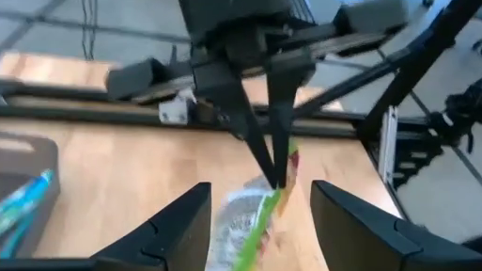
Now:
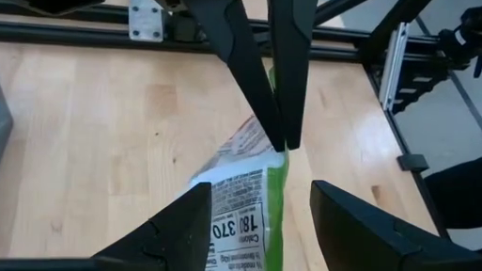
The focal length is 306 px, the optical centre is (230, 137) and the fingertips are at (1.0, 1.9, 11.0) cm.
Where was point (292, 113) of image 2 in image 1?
[281, 162]
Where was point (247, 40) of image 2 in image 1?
[254, 124]
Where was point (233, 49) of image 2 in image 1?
[250, 137]
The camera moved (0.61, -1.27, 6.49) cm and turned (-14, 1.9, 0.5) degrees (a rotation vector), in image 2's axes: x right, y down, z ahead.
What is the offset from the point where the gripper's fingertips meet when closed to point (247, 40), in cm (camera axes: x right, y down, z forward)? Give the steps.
Match in image 1: (254, 124)
Lens distortion: small
Without the rotation = (254, 124) rotated by (14, -1.9, -0.5) degrees = (244, 47)
Shift in y = 47 − 40 = 7 px, too small to triangulate
Estimated depth ≈ 9.9 cm
Right of the camera = (x − centre x) × depth ÷ focal length = (247 − 230) × 9.9 ÷ 306 = 0.6 cm
Down from the camera = (y − centre y) × depth ÷ focal length = (40 − 137) × 9.9 ÷ 306 = -3.1 cm
Offset = (right, down, depth) − fingertips = (0.6, -3.1, 9.9) − (1.0, 1.9, 11.0) = (-0.4, -5.0, -1.1) cm
If I closed now, would that point be between the fingertips? no
